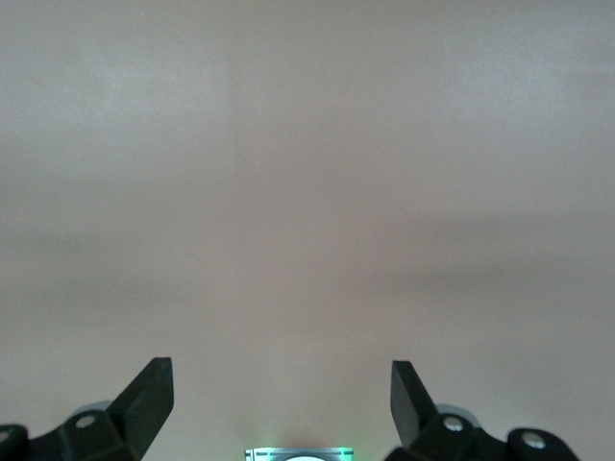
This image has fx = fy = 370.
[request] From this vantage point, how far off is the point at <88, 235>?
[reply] 22.3 in
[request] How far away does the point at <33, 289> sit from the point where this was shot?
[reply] 23.2 in
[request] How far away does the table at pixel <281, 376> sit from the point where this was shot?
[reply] 24.6 in
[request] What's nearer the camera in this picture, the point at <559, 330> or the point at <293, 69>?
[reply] The point at <293, 69>
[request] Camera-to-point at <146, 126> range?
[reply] 20.7 in
